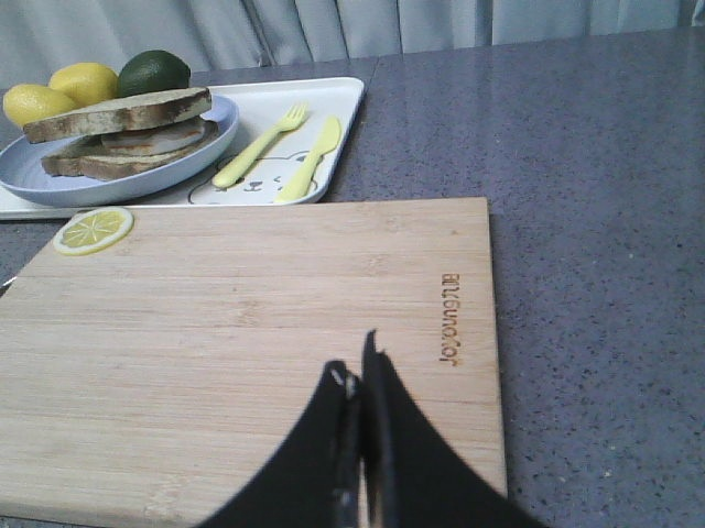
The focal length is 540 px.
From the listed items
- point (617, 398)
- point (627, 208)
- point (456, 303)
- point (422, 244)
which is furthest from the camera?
point (627, 208)

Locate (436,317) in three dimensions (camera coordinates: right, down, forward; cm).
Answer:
(4.8, 3.6, 29.4)

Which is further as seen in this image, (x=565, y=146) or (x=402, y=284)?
(x=565, y=146)

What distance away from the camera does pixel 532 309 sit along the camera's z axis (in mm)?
311

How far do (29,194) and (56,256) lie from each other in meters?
0.088

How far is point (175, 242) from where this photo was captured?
388 millimetres

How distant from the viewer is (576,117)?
492mm

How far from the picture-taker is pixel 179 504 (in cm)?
23.0

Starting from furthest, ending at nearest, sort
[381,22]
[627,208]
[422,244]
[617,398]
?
[381,22] > [627,208] > [422,244] > [617,398]

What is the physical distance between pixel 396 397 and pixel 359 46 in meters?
0.671

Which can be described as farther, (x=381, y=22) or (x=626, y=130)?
(x=381, y=22)

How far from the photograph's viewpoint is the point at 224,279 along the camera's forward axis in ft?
1.138

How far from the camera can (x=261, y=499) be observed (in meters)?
0.067

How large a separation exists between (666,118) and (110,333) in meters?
0.466

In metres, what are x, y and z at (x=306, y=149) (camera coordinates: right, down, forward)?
(-0.039, -0.096, 0.508)

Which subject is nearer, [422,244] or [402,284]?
[402,284]

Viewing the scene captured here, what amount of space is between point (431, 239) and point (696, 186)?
199mm

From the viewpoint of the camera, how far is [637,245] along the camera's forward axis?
344mm

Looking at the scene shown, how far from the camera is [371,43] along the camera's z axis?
27.31 inches

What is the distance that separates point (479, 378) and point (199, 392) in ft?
0.457

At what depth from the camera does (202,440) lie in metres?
0.254

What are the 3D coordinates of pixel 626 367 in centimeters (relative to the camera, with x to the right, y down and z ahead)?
(13.8, 5.8, 27.2)

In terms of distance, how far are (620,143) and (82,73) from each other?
1.833 ft
